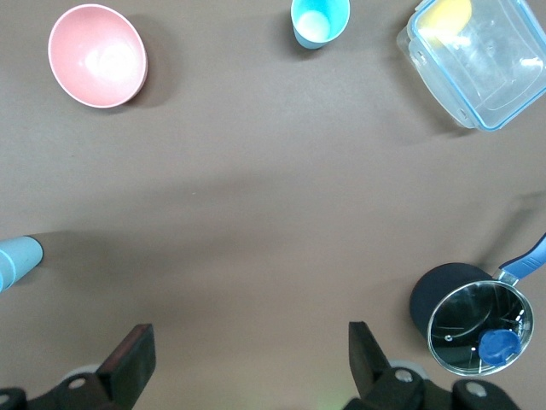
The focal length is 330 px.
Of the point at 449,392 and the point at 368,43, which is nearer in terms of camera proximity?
the point at 449,392

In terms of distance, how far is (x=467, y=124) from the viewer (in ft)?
1.633

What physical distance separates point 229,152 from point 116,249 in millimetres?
268

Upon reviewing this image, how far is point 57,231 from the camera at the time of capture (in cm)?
57.5

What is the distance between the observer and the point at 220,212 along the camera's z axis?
0.569 metres

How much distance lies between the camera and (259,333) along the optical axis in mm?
621

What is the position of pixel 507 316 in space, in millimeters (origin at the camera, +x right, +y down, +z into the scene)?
(394, 187, 555)

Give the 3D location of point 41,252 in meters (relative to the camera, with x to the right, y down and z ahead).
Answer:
(-0.412, 0.081, 0.576)

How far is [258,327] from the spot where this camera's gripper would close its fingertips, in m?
0.485

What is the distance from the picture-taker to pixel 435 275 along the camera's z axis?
578 millimetres

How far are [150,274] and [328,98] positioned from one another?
1.422ft

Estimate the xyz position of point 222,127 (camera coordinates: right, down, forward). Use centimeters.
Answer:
(-8.6, -12.8, 53.9)

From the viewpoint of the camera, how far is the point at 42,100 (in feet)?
1.731

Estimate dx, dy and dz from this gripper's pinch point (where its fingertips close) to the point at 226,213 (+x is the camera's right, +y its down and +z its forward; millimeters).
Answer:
(-73, -47, 406)

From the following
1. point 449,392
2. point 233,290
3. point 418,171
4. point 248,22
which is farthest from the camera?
point 233,290

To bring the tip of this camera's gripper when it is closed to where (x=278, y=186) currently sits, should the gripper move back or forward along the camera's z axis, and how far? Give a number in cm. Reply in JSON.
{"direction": "forward", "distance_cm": 39.6}

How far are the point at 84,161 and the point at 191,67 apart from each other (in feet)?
0.780

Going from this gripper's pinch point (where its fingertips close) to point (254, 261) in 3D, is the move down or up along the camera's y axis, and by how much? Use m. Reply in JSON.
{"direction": "down", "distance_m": 0.039}

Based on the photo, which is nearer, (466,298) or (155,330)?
(466,298)

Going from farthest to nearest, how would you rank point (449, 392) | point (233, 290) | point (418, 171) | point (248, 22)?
point (233, 290)
point (418, 171)
point (248, 22)
point (449, 392)

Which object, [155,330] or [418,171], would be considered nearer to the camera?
[418,171]

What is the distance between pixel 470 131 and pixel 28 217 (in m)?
0.767

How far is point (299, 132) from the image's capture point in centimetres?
54.1

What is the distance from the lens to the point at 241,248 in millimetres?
584

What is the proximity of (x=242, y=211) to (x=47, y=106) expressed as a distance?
359 millimetres

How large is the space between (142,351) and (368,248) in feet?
1.645

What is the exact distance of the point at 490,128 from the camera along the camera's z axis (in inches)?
18.73
